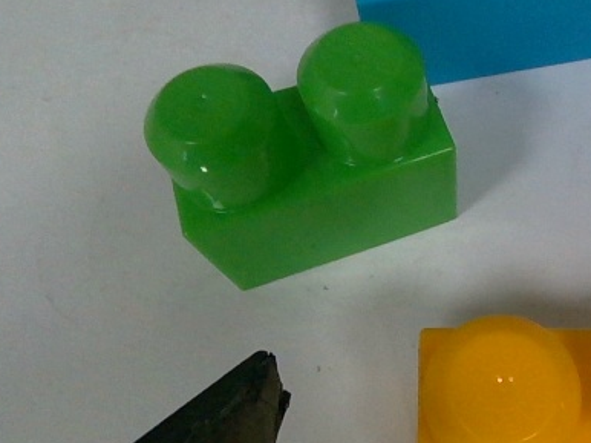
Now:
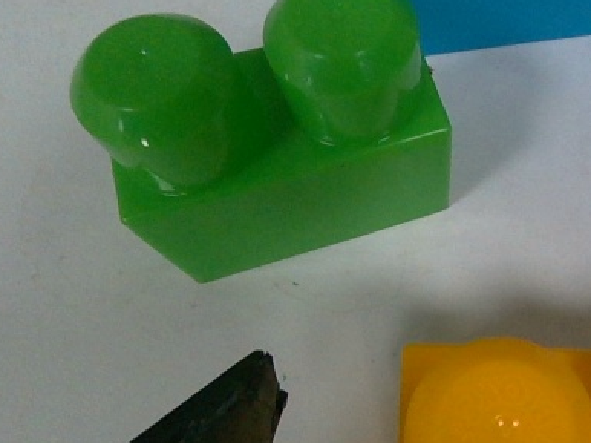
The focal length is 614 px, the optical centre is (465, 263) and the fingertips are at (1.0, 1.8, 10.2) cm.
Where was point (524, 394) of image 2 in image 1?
[517, 357]
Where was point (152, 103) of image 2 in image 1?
[209, 137]
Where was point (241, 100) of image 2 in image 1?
[280, 131]
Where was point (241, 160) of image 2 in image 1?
[280, 180]
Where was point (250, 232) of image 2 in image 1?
[287, 243]
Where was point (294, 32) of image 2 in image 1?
[322, 75]
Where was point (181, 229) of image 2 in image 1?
[229, 242]
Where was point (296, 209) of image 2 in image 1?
[325, 221]
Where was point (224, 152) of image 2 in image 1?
[266, 175]
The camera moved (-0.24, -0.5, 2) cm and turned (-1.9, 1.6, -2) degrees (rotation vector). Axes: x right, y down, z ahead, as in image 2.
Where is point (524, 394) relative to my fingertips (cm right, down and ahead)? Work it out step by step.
In image 1: (517, 357)
Lens distortion: small
With the camera's turn undone = (517, 357) rotated by (1.9, -1.6, 2) degrees = (497, 338)
Shift in y = 338 − 394 = -56 px
Pixels from centre = 338 − 263 = 75 px
Depth = (focal length × move down − pixels from centre × move ahead) / shift = (614 × (-0.5) − 75 × 2) / (-56) = (-307 − 150) / (-56) = -457 / (-56) = 8.2 cm
Right of the camera = (x − centre x) × depth / focal length = (524 − 465) × 8.2 / 614 = 0.8 cm
Down from the camera = (y − centre y) × depth / focal length = (394 − 263) × 8.2 / 614 = 1.7 cm
From the fingertips = (right, down, depth) − fingertips = (0.8, 1.7, 8.2) − (1.0, 1.8, 10.2) = (-0.2, -0.1, -2.0) cm
Between the fingers? maybe
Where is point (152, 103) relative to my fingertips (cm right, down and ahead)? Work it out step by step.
In image 1: (209, 137)
Lens distortion: small
With the camera's turn undone = (209, 137) rotated by (1.9, -1.6, 2) degrees = (192, 105)
Shift in x = 192 − 152 = 40 px
Pixels from centre = 192 − 465 = -273 px
Depth = (focal length × move right − pixels from centre × move ahead) / shift = (614 × (-0.24) − (-273) × 2) / 40 = (-147.36 − (-546)) / 40 = 398.64 / 40 = 10.0 cm
Right of the camera = (x − centre x) × depth / focal length = (152 − 465) × 10.0 / 614 = -5.1 cm
Down from the camera = (y − centre y) × depth / focal length = (103 − 263) × 10.0 / 614 = -2.6 cm
From the fingertips = (right, down, depth) − fingertips = (-5.1, -2.6, 10.0) − (1.0, 1.8, 10.2) = (-6.1, -4.4, -0.2) cm
Between the fingers? no
